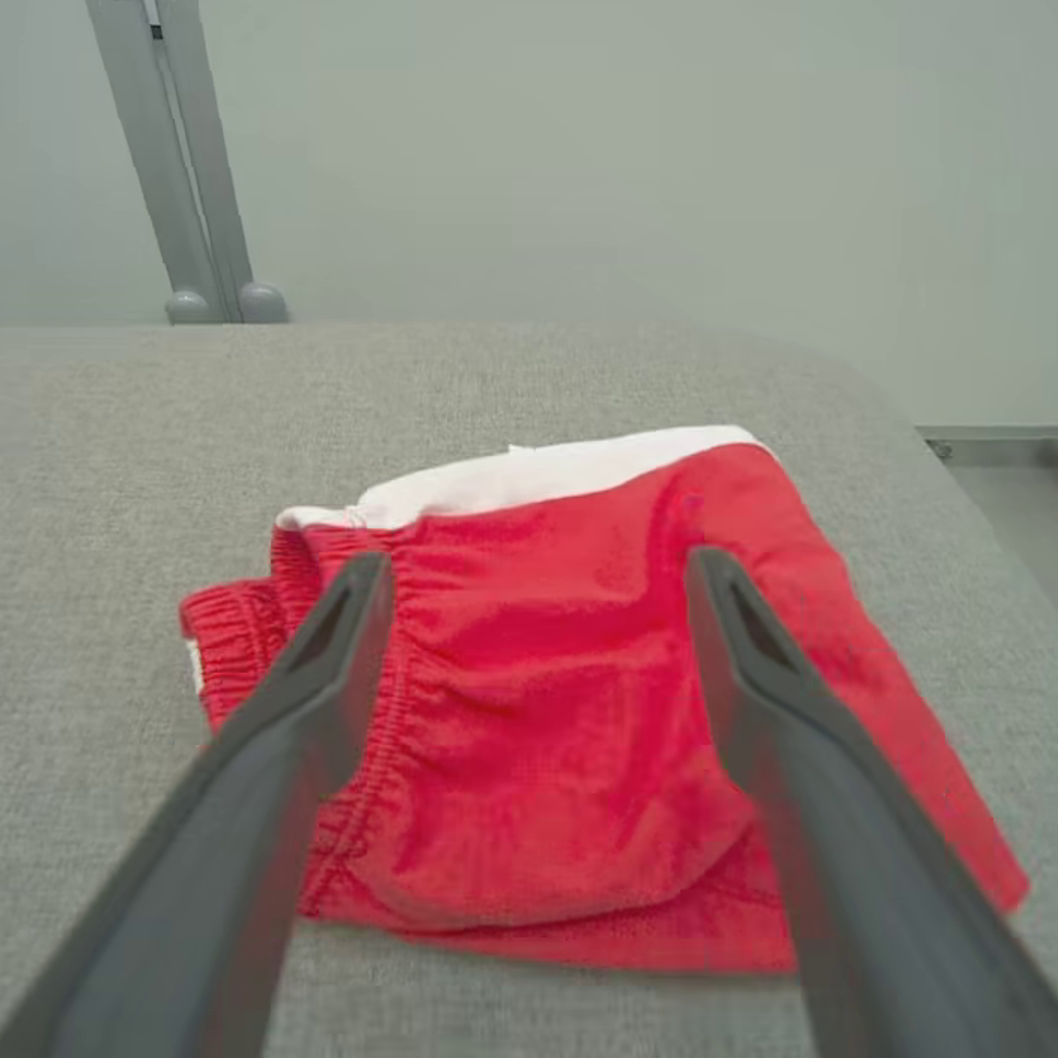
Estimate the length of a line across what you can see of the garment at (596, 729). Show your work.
Real size ~ 14.5 cm
Edges: (521, 450), (662, 970)
Size in pixels = sqrt((662 - 521)**2 + (970 - 450)**2) = 539 px
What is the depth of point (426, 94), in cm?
54.2
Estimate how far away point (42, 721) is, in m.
0.196
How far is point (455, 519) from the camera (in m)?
0.219
